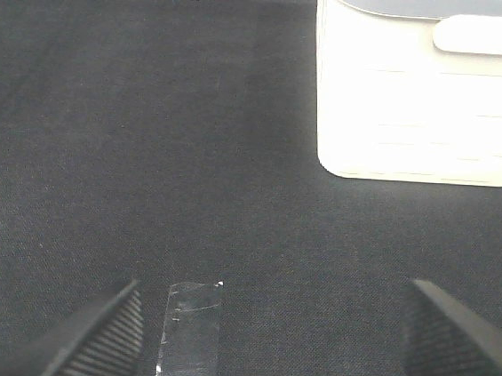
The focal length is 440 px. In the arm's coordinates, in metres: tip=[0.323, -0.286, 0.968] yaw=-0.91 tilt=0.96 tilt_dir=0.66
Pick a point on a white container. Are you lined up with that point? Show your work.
White container: pixel (432, 99)
Spot straight below the gripper: below the image
Offset right in the image ≈ 0.139 m
Offset up in the image ≈ 0.236 m
Image right, in the arm's axes = (cos(yaw), sin(yaw)) = (cos(-0.91), sin(-0.91)) = (0.614, -0.790)
Image up, in the arm's axes = (-sin(yaw), cos(yaw)) = (0.790, 0.614)
Move = offset right × image right + offset up × image up = 0.139 × (0.614, -0.790) + 0.236 × (0.790, 0.614) = (0.272, 0.035) m
New position = tip + move = (0.323, -0.286) + (0.272, 0.035) = (0.595, -0.251) m
Length of the move = √(0.272² + 0.035²) = 0.274 m
Lined up (within 0.02 m)? 0.274 ≥ 0.02, so no
